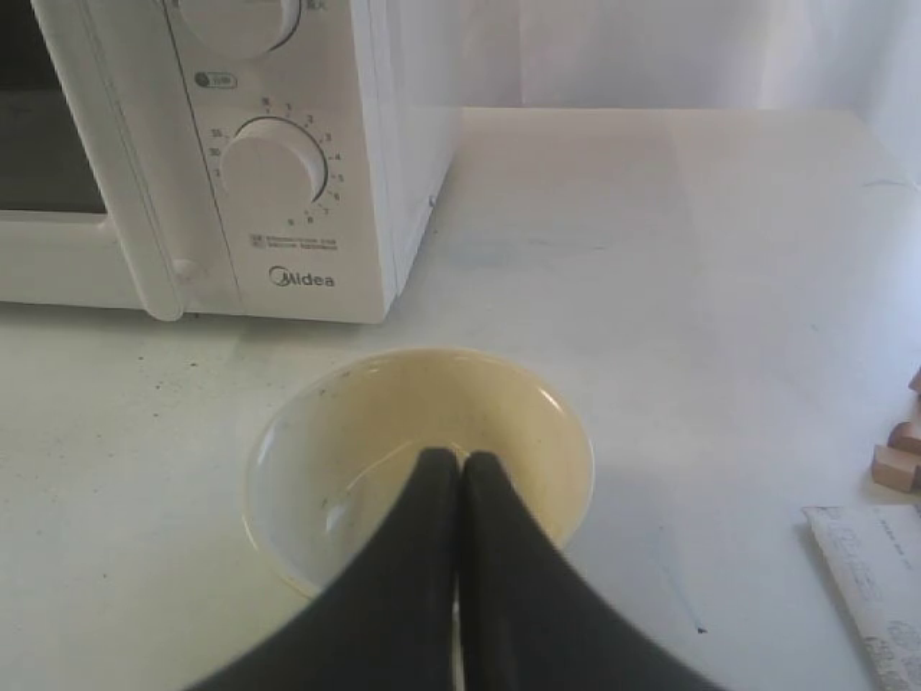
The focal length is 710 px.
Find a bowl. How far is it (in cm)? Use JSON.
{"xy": [331, 467], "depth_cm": 30.8}
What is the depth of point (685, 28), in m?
0.685
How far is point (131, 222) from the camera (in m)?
0.350
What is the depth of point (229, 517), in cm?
31.6
